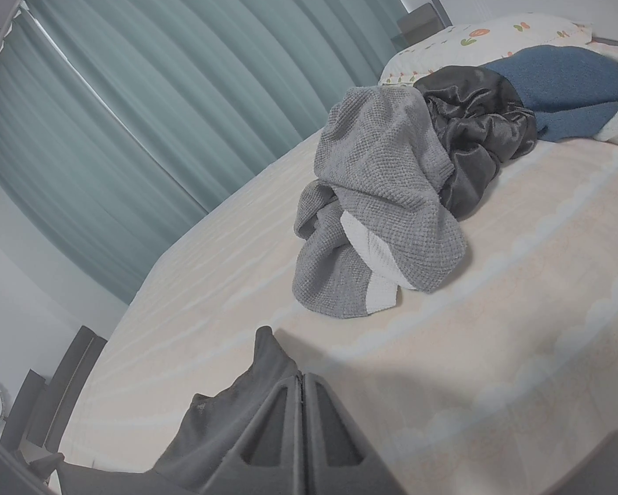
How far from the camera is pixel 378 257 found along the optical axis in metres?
0.187

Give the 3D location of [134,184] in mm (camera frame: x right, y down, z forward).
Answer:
(-1267, -481, 1366)

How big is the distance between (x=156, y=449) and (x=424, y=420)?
31.8cm

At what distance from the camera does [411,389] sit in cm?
12.1

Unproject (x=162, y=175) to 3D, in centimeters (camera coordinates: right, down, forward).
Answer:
(-99.4, -50.6, 134.6)

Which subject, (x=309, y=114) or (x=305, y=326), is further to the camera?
(x=309, y=114)

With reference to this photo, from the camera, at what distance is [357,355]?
16.0 centimetres

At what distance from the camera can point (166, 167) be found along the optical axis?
1.314m

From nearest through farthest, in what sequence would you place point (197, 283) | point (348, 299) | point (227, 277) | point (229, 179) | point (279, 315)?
point (348, 299), point (279, 315), point (227, 277), point (197, 283), point (229, 179)

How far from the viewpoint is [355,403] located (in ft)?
0.437

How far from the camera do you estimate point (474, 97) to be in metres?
0.184

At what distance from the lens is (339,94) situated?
1.140 metres

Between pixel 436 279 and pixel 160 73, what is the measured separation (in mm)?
1659

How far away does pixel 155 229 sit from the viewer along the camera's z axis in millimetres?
1576

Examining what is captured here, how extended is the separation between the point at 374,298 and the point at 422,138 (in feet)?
0.516

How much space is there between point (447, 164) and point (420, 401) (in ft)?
0.604

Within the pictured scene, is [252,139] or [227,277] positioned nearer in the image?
[227,277]

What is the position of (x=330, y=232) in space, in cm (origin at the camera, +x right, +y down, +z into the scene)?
(2.2, -1.6, 23.2)

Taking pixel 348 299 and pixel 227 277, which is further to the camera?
pixel 227 277

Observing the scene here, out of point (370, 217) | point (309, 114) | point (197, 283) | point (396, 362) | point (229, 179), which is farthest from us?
point (229, 179)

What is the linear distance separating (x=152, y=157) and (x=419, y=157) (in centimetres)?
165.3

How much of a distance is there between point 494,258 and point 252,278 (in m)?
0.308

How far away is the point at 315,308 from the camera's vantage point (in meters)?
0.206
